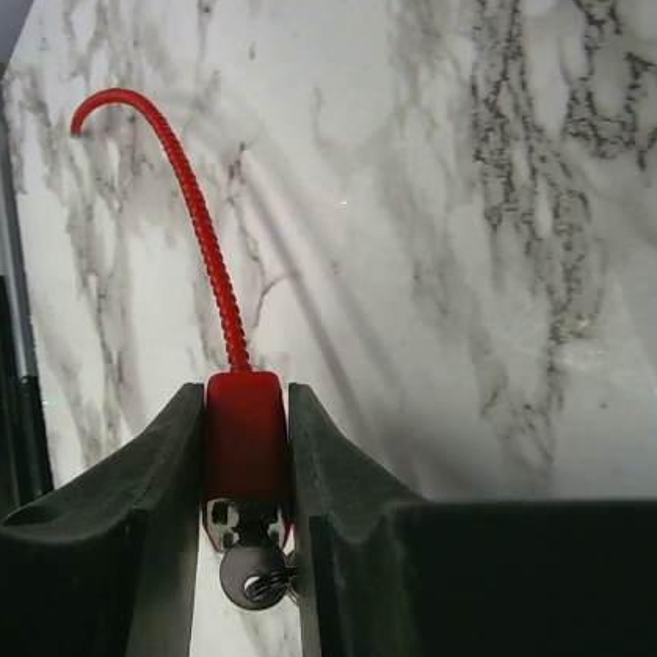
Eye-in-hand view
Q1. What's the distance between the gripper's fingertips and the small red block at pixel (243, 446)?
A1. Approximately 0.8 in.

